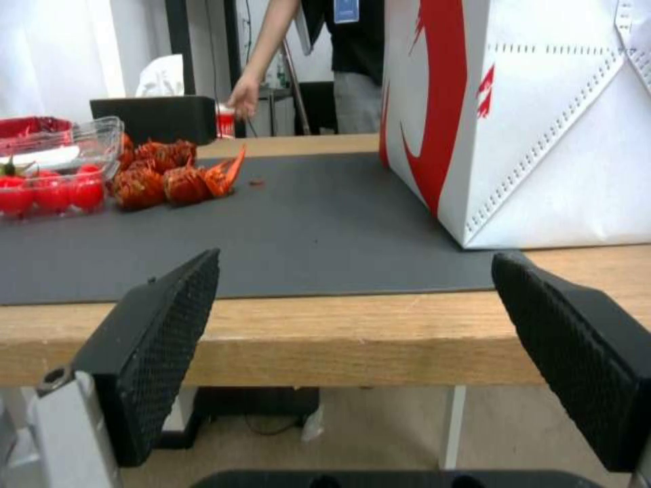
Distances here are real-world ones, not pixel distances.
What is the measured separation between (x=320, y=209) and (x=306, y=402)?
98.5 cm

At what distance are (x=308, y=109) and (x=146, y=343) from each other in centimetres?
276.4

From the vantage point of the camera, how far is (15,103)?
2.588 feet

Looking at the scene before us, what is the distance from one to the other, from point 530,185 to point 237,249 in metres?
0.20

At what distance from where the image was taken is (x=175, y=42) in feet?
2.84

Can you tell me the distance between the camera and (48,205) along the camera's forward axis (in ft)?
1.02

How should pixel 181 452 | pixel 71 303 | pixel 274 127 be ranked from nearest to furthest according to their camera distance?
1. pixel 71 303
2. pixel 181 452
3. pixel 274 127

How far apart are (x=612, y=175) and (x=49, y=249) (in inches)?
16.22

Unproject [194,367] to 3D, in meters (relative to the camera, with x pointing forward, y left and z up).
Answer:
(0.163, 0.066, -0.046)

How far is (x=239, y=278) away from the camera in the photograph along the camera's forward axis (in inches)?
8.15

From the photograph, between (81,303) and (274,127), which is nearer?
(81,303)

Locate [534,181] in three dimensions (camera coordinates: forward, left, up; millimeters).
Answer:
(214, -136, 31)

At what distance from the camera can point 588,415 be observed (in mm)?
78

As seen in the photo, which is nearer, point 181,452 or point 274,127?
point 181,452

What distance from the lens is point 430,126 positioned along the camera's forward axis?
10.34 inches

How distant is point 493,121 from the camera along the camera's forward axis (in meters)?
0.20

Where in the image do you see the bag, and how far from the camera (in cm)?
(543,114), 20.4 cm

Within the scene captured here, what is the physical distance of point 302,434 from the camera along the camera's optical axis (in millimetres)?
1125
